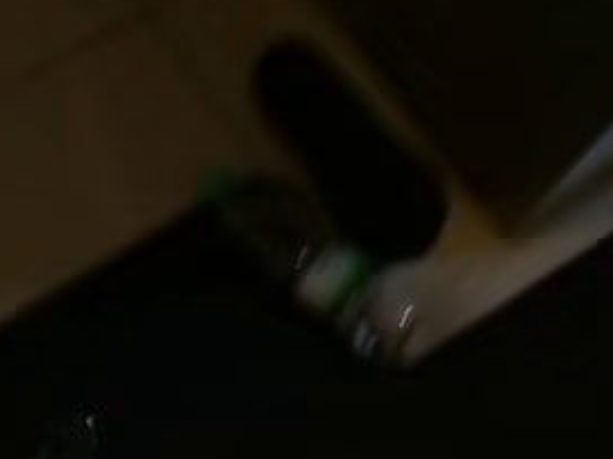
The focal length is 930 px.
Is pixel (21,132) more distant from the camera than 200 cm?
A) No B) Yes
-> A) No
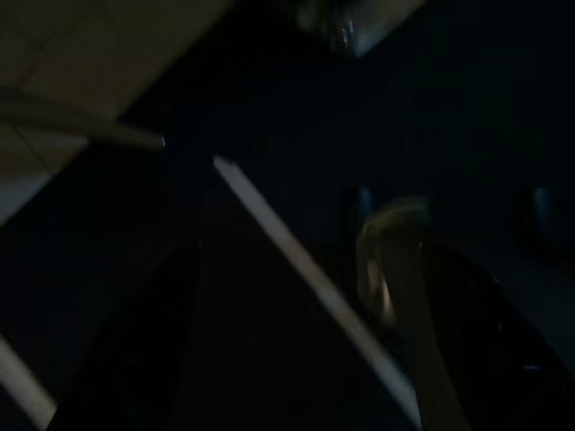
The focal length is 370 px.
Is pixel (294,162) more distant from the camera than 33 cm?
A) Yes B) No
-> A) Yes
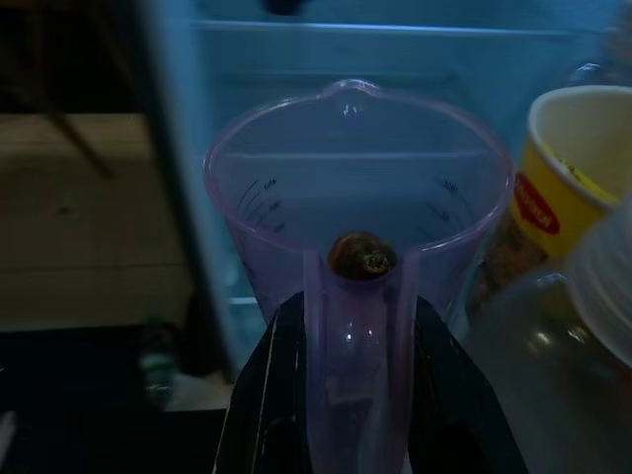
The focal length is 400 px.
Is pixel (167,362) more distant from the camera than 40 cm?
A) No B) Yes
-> B) Yes
